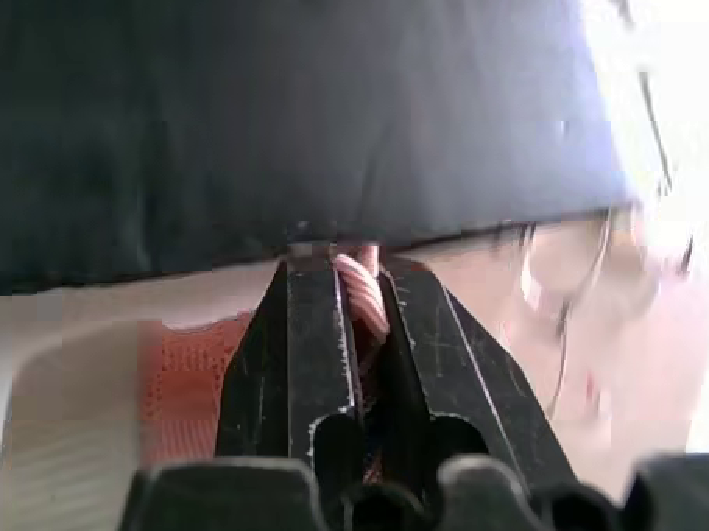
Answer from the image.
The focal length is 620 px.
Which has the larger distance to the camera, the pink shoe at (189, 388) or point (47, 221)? Point (47, 221)
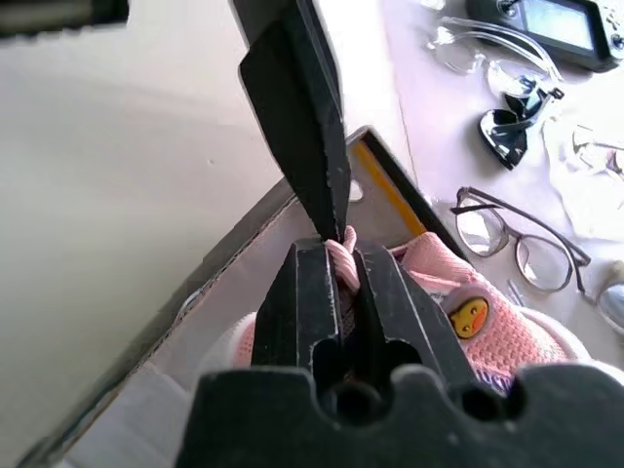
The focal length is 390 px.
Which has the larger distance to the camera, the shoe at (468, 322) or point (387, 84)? Point (387, 84)
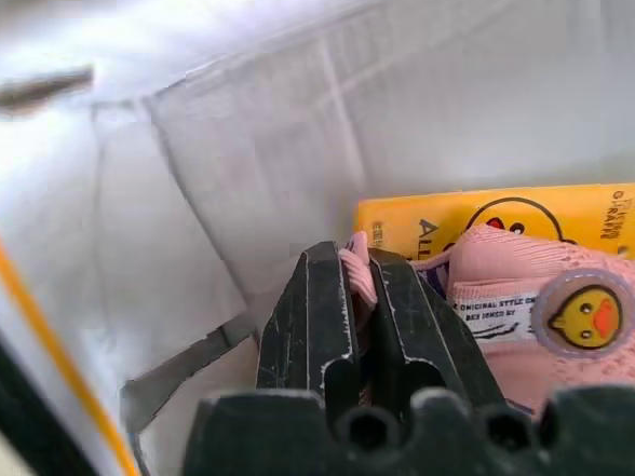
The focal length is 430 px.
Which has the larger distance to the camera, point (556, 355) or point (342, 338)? Point (556, 355)
